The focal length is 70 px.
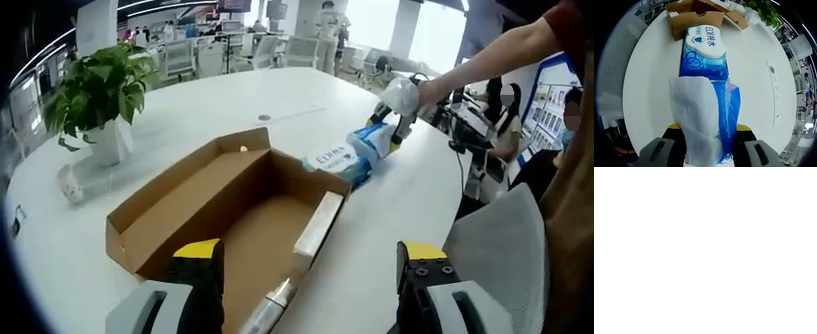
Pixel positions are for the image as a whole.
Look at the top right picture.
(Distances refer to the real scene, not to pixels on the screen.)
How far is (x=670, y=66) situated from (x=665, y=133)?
0.491 feet

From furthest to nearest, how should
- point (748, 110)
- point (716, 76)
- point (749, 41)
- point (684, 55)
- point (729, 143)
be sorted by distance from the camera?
point (749, 41) > point (748, 110) > point (716, 76) > point (684, 55) > point (729, 143)

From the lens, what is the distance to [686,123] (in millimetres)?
71

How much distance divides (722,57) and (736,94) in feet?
0.219

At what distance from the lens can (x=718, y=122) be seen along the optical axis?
0.069 m

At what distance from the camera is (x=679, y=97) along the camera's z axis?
0.269 feet

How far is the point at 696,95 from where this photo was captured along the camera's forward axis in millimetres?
73

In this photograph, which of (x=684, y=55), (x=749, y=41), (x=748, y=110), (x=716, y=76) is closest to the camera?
(x=684, y=55)

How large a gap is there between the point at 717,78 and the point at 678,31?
0.546ft

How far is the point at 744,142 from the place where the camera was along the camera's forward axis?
0.169 feet

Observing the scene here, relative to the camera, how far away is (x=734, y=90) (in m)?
0.094

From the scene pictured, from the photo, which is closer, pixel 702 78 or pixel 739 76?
pixel 702 78

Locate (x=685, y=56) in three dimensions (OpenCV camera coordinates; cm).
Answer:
(-3.9, -5.5, 10.9)

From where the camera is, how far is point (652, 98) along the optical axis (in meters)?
0.137

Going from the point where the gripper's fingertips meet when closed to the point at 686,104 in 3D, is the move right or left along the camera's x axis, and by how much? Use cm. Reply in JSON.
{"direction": "left", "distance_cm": 3.6}

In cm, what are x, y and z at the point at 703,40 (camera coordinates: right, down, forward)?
(-1.0, -8.6, 10.9)

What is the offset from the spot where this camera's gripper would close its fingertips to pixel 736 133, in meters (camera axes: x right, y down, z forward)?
(0.020, -0.003, -0.056)

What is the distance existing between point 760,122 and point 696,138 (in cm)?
22.2

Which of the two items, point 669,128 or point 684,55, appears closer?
point 669,128

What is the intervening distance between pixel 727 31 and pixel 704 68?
233 millimetres

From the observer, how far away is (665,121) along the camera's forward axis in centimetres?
13.5

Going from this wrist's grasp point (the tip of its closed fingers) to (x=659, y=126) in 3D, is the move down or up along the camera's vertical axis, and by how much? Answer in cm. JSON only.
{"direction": "down", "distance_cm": 3.4}

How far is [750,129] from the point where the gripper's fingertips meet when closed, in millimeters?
136

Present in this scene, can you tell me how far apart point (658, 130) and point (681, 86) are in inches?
5.69

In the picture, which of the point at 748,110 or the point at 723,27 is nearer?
the point at 748,110

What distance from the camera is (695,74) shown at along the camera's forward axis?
0.119m

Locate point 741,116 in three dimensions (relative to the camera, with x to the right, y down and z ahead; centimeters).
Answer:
(8.4, 7.0, 17.1)
